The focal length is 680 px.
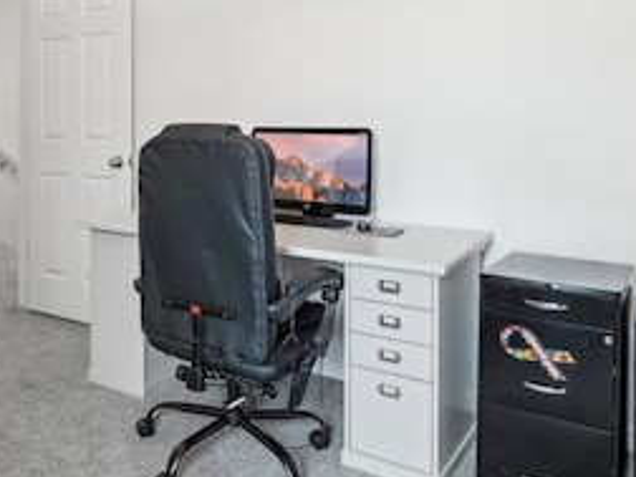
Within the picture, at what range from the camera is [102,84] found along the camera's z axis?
3.73 meters

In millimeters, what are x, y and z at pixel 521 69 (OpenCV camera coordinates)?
(770, -690, 2933)

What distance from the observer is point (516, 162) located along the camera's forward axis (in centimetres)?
300

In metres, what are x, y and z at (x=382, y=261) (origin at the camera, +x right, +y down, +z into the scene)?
(0.19, 0.06, 2.49)

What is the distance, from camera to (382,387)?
102 inches

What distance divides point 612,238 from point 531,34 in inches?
32.3

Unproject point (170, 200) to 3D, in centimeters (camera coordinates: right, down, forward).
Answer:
(-49, -13, 225)

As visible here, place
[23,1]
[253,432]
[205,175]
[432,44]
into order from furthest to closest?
1. [23,1]
2. [432,44]
3. [253,432]
4. [205,175]

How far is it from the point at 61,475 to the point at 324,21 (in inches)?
88.5

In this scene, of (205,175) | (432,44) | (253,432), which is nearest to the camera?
(205,175)

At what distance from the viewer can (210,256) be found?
225 cm

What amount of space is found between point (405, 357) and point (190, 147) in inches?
40.2

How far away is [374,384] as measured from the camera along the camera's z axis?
261 centimetres

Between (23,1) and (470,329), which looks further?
(23,1)

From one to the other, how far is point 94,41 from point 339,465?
2.55 meters

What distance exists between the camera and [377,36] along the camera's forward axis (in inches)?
124

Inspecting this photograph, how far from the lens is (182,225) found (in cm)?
226

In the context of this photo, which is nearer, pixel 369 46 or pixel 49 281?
pixel 369 46

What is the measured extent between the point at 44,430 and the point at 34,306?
161cm

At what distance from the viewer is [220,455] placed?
8.70 feet

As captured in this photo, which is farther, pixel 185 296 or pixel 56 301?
pixel 56 301

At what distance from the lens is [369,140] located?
3105 mm

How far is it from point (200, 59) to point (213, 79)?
0.14m
